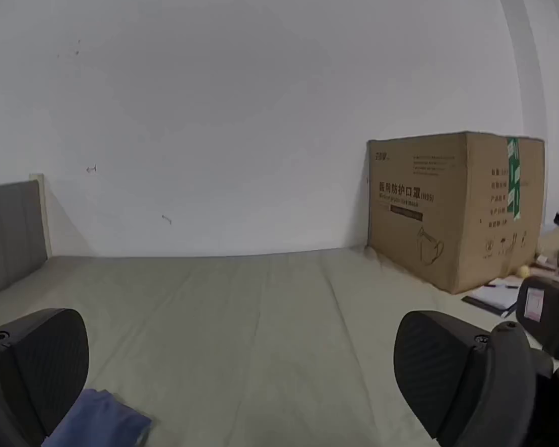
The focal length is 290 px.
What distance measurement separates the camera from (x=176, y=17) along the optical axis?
94.7 centimetres

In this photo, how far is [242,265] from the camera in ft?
3.612

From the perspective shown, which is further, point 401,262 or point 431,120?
point 431,120

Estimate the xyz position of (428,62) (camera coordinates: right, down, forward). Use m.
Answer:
(0.820, -0.803, 1.227)

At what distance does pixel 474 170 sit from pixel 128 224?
1286mm

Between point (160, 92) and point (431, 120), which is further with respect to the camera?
point (431, 120)

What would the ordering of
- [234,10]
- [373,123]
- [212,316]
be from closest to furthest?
[212,316], [234,10], [373,123]

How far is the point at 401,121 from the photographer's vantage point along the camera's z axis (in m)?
1.261

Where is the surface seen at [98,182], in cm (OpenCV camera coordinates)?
(-76.4, -15.2, 103.9)

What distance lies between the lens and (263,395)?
18.11 inches

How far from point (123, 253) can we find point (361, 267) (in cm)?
98.4

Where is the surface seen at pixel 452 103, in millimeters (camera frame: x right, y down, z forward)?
(973, -607, 1303)

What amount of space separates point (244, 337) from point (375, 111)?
1.106 meters

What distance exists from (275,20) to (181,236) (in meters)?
1.039

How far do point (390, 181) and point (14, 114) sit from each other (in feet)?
5.683

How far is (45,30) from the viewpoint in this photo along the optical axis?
2.640ft

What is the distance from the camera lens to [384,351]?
0.574 metres

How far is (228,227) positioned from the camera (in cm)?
119.9

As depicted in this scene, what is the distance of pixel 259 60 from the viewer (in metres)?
1.069

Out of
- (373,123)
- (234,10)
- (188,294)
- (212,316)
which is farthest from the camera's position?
(373,123)

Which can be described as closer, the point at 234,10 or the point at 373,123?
the point at 234,10

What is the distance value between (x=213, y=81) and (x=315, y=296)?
90.5 cm

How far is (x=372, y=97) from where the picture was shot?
1.207 m
